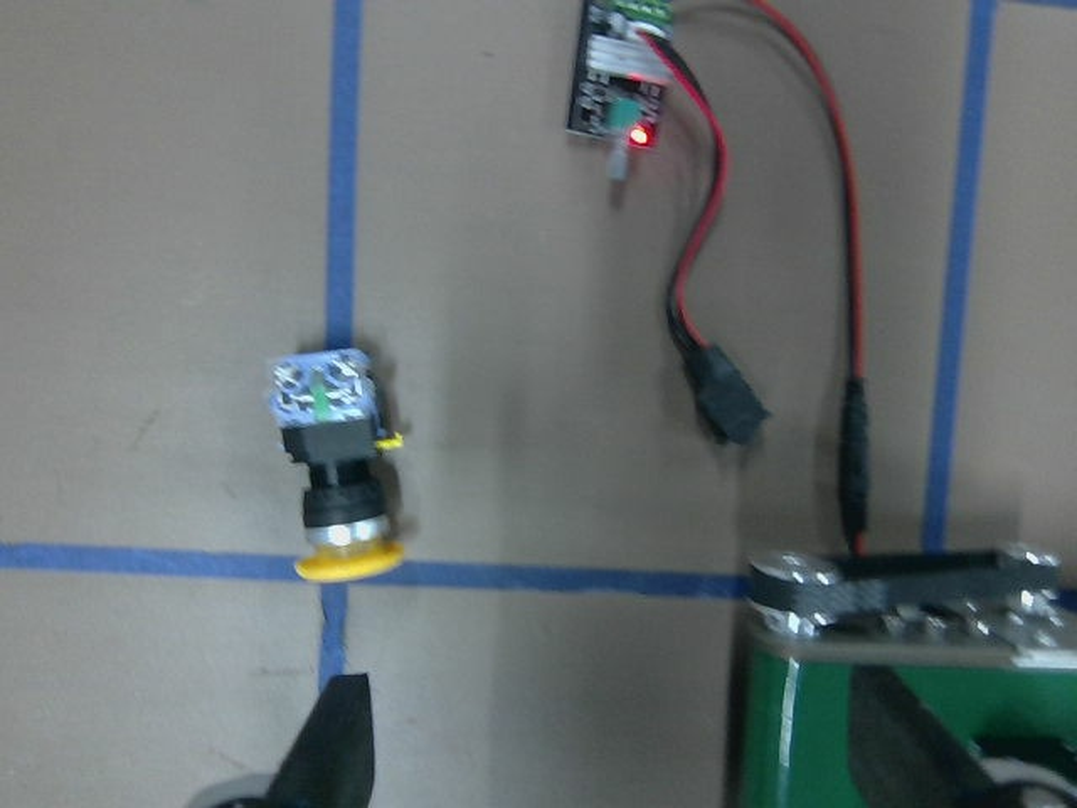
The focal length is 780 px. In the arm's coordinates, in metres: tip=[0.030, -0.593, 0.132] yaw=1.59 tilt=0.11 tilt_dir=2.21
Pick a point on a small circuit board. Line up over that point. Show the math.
Small circuit board: pixel (618, 76)
Spot straight below the gripper: (544, 536)
Error right in the image ≈ 0.030 m
Error up in the image ≈ 0.172 m
Image right, in the arm's axes = (cos(yaw), sin(yaw)) = (cos(1.59), sin(1.59)) = (-0.019, 1.000)
Image up, in the arm's axes = (-sin(yaw), cos(yaw)) = (-1.000, -0.019)
Move = error right × image right + error up × image up = 0.030 × (-0.019, 1.000) + 0.172 × (-1.000, -0.019) = (-0.173, 0.027) m
Target = tip + move = (0.030, -0.593) + (-0.173, 0.027) = (-0.143, -0.566) m
Distance to move = √((-0.173)² + 0.027²) = 0.175 m
Already lined up (within 0.02 m)? 0.175 ≥ 0.02, so no
